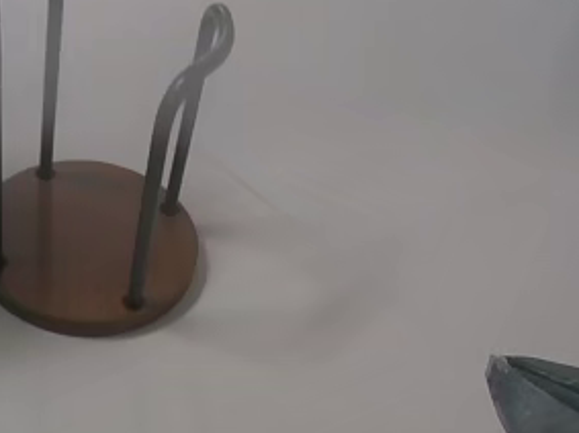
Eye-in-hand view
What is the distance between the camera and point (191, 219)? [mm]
~399 millimetres

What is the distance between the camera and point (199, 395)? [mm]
~334 millimetres

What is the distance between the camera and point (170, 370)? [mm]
~338 millimetres

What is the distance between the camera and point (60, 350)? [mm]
~328 millimetres

